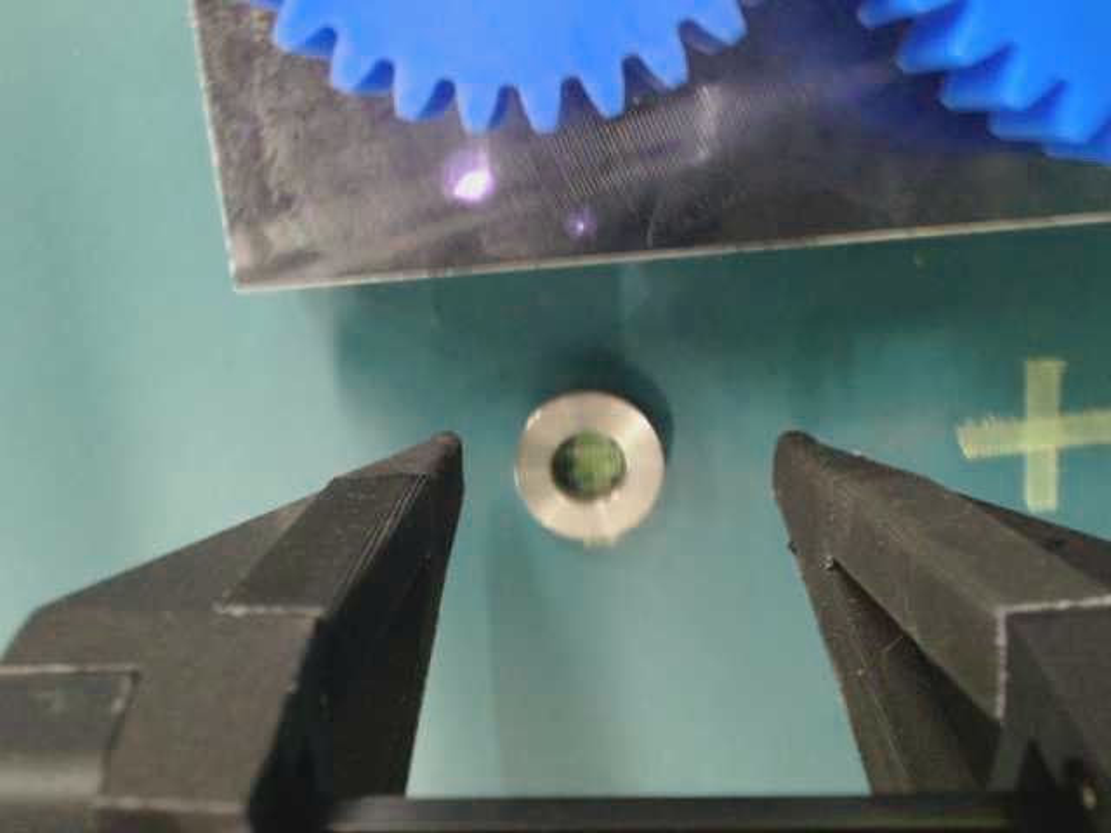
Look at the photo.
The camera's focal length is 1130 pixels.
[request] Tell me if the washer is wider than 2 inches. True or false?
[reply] False.
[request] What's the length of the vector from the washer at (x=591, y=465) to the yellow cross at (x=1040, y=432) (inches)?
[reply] 2.8
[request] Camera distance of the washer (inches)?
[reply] 7.2
